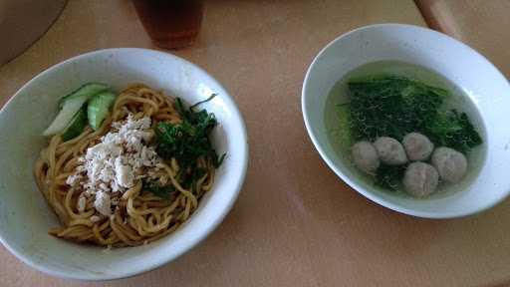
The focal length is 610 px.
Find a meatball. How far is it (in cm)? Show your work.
Position in the image: (420, 179)
Endpoints: (403, 186), (436, 172)
Apparent size = √((436 − 403)² + (186 − 172)²) = 36 px
Real size ≈ 2.7 cm
Depth = focal length × real size ÷ apparent size = 610 × 2.7 ÷ 36 = 45.8 cm
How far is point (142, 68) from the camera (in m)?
0.490
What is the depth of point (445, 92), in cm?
52.8
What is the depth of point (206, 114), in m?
0.476
